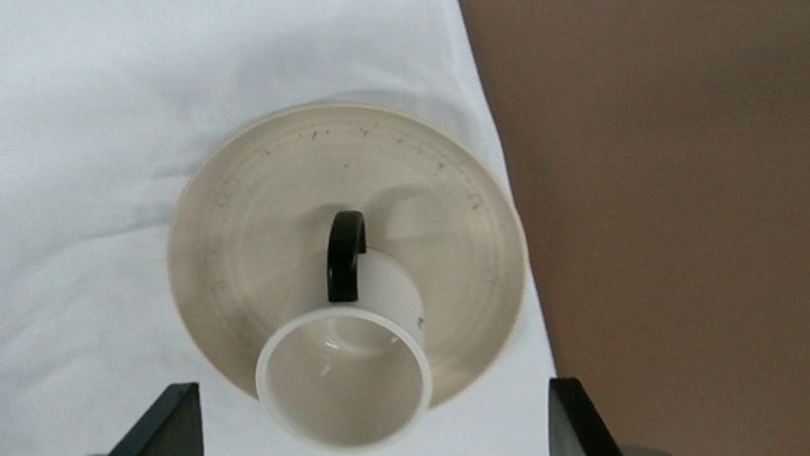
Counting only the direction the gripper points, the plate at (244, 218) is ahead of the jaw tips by 0.218 m.
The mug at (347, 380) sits 0.239 m from the gripper's fingertips.
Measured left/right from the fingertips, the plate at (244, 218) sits 0.097 m to the left.
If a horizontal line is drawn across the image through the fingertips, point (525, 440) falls below it.
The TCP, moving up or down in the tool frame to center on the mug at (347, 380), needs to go 0.100 m down.
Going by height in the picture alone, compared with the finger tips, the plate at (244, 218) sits higher.
